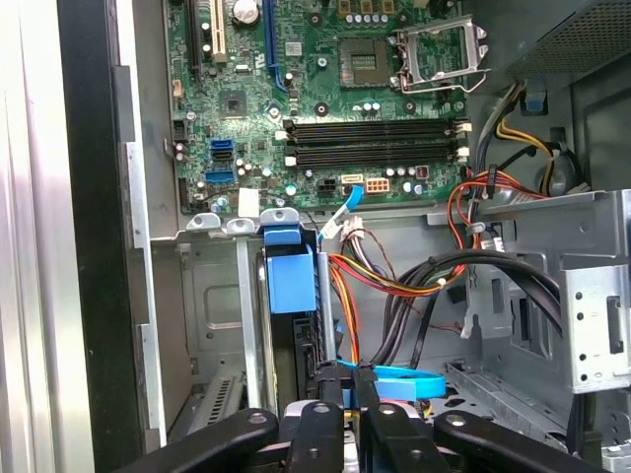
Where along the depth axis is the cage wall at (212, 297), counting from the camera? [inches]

12.9

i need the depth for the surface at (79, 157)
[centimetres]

15.4

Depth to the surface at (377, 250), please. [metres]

0.337

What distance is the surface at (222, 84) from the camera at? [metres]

0.315

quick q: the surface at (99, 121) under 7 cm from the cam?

no

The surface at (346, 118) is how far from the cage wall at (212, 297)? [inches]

7.3

